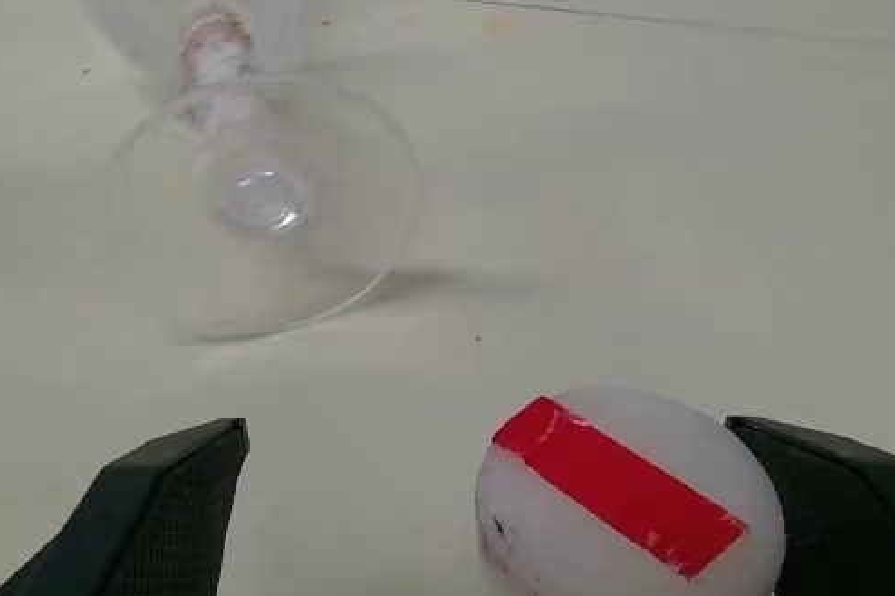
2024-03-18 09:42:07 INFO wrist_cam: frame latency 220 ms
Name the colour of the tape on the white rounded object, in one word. Red
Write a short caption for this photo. A gripper's dark jaws reach down over a pale surface with a clear round-based object and a white object marked with tape.
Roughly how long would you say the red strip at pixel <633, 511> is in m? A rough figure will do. From one end to the other, the red strip at pixel <633, 511> is roughly 0.03 m.
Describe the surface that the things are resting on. A plain, off-white flat surface
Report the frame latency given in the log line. The frame latency is 220 ms.
